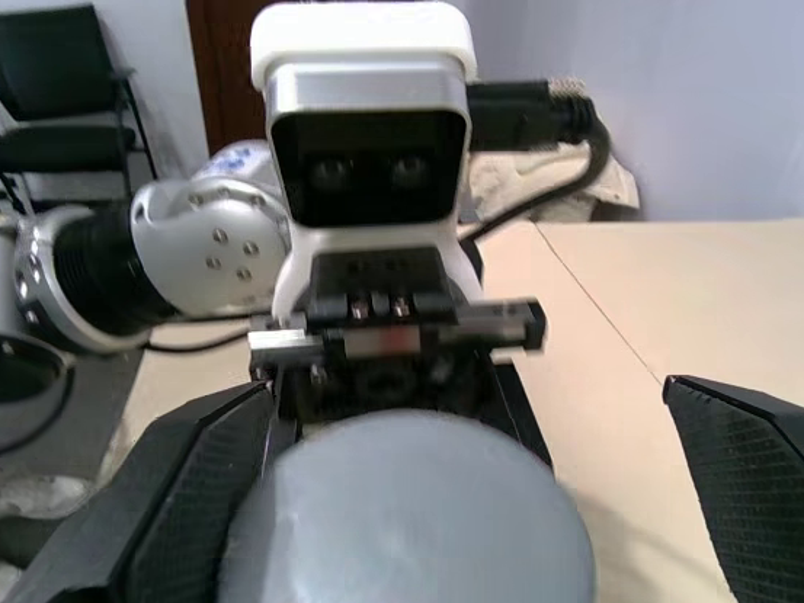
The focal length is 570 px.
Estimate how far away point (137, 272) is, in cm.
22.2
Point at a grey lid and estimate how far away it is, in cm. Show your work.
Pixel: (403, 526)
Edge pixels: (227, 552), (591, 555)
Span in the image = sqrt((591 - 227)^2 + (555 - 552)^2) = 364 px
True span: about 5.0 cm
Depth = focal length * true span / span in the image = 570 * 5.0 / 364 = 7.8 cm
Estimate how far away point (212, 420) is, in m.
0.074
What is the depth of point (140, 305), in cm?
23.3
